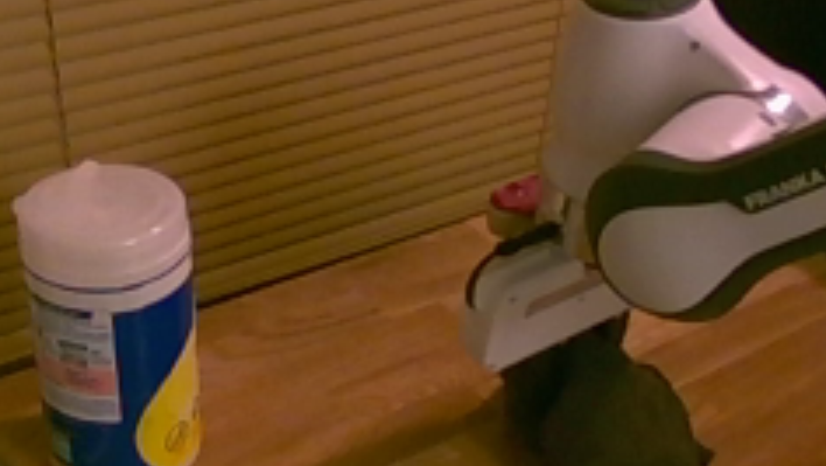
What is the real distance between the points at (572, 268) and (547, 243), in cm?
2.4
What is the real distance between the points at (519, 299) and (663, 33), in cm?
19.5
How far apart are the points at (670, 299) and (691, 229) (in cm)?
4.4
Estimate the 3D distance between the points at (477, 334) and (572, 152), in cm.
13.6
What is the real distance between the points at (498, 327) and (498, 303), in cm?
1.9
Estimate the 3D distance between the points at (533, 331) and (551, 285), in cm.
3.7
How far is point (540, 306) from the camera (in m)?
0.901
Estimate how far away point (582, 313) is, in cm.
93.1
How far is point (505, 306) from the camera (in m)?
0.874
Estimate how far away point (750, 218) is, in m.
0.698
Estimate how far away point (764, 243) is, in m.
0.702
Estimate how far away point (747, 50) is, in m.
0.793
